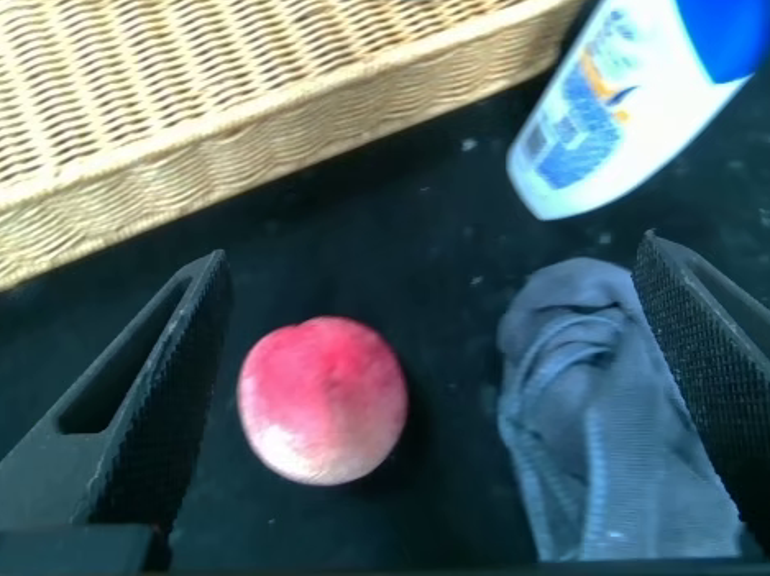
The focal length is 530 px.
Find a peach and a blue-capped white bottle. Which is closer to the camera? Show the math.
Peach: at (322, 394), depth ≈ 18.9 cm
Blue-capped white bottle: at (675, 41), depth ≈ 16.3 cm
Depths: 16.3 < 18.9
Closer: blue-capped white bottle
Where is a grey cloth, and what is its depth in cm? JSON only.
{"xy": [624, 496], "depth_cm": 18.5}
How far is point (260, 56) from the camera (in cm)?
29.0
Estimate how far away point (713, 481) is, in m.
0.210
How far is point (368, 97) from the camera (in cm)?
24.7
